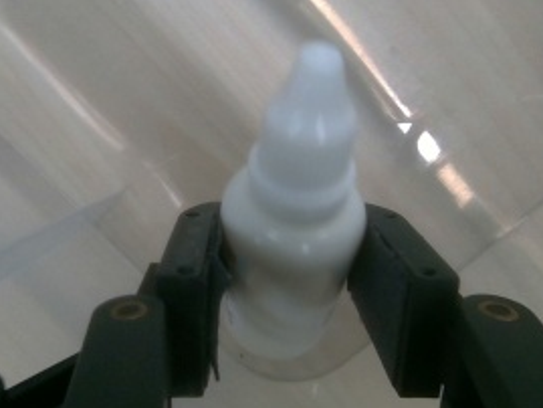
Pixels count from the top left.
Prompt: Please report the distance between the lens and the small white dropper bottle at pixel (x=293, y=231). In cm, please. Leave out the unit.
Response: 8.6

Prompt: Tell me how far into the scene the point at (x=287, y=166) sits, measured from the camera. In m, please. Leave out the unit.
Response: 0.082

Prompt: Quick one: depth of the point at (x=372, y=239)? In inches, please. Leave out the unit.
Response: 3.6

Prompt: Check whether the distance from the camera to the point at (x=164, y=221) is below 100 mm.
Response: No.

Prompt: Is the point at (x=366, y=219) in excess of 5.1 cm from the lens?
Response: Yes.

